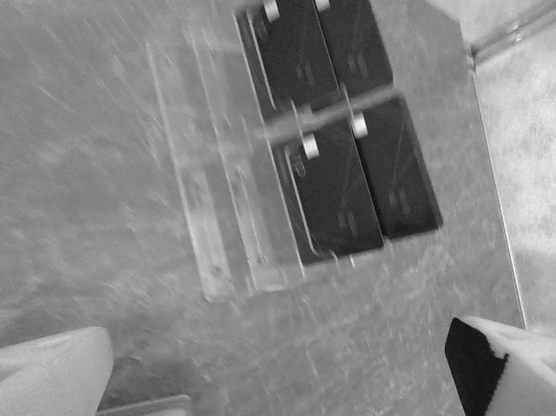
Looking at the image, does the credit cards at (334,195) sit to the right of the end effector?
Yes.
